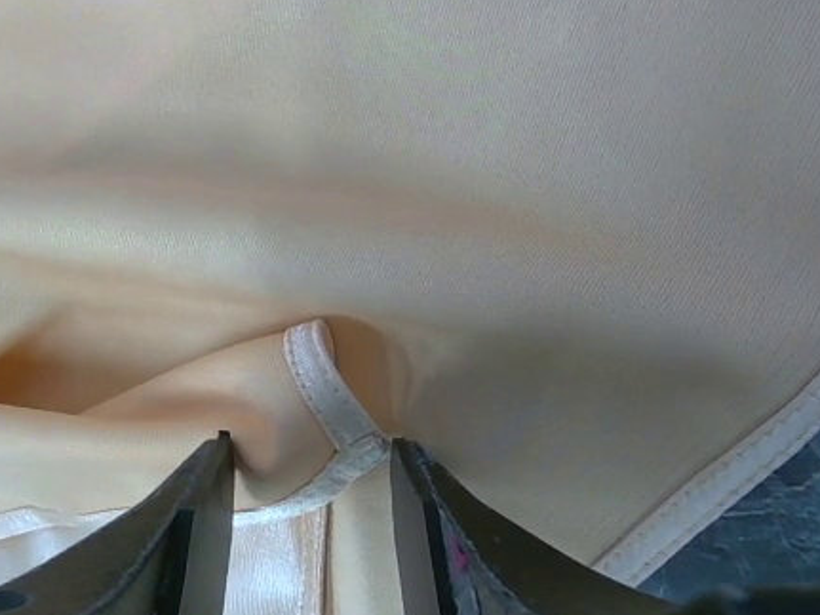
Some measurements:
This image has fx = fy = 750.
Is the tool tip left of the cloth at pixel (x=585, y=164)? yes
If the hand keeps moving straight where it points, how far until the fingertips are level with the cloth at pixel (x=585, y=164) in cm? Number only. 2
